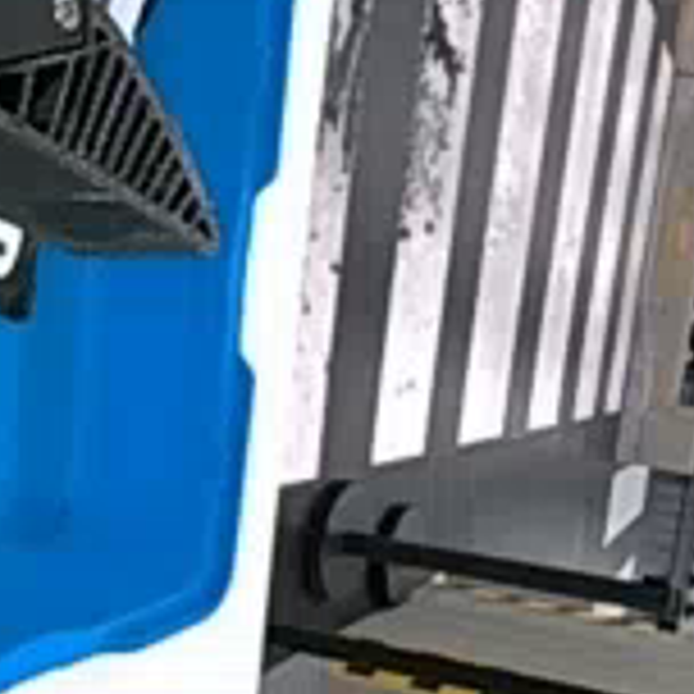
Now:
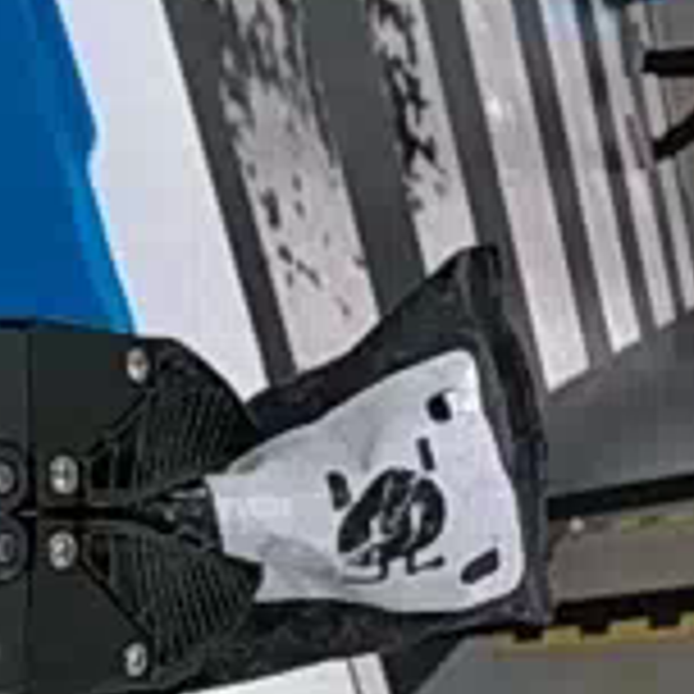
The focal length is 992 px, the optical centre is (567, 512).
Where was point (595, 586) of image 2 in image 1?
[440, 645]
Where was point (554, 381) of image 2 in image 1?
[467, 438]
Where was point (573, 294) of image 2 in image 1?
[510, 363]
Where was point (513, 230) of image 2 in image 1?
[480, 289]
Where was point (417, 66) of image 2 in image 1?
[451, 110]
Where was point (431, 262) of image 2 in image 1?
[398, 289]
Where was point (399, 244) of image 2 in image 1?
[373, 263]
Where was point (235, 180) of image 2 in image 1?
hidden
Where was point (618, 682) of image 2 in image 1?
out of view
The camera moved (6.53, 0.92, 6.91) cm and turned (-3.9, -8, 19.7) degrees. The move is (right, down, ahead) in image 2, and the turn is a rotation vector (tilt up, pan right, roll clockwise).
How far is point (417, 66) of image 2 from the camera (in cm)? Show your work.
Match in image 1: (451, 110)
Lens distortion: small
Without the rotation = (451, 110) rotated by (3.9, 8, -19.7) degrees = (444, 78)
Shift in x = 444 − 417 = 27 px
Pixels from centre = 444 − 567 = -123 px
Depth = (focal length × move right − pixels from centre × move ahead) ÷ shift = (992 × 6.53 − (-123) × 6.91) ÷ 27 = (6477.76 − (-849.93)) ÷ 27 = 7327.69 ÷ 27 = 271.4 cm
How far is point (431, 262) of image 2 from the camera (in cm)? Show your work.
Match in image 1: (398, 289)
Lens distortion: small
Without the rotation = (398, 289) rotated by (3.9, 8, -19.7) degrees = (458, 270)
Shift in x = 458 − 431 = 27 px
Pixels from centre = 458 − 567 = -109 px
Depth = (focal length × move right − pixels from centre × move ahead) ÷ shift = (992 × 6.53 − (-109) × 6.91) ÷ 27 = (6477.76 − (-753.19)) ÷ 27 = 7230.95 ÷ 27 = 267.8 cm
